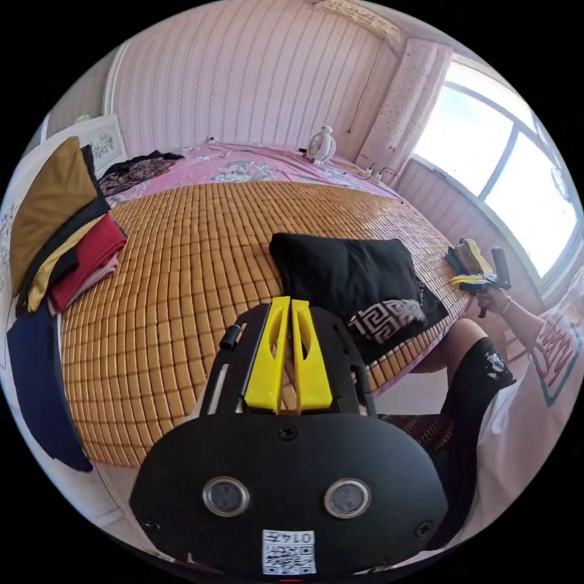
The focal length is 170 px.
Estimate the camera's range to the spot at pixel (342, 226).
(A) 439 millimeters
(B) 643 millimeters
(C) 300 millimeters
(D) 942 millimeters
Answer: (B)
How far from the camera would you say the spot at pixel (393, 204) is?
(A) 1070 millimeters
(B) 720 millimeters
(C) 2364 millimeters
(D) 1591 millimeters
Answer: (A)
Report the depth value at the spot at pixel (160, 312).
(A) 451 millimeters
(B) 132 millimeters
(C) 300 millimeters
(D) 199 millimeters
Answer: (C)
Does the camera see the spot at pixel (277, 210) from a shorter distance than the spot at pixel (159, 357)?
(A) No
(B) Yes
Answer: (A)
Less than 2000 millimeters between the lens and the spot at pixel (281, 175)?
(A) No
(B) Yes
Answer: (B)
